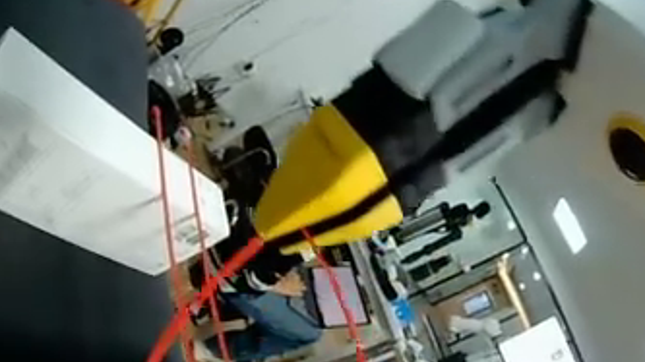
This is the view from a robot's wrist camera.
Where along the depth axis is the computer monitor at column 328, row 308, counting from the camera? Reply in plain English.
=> It's about 154.7 centimeters away.
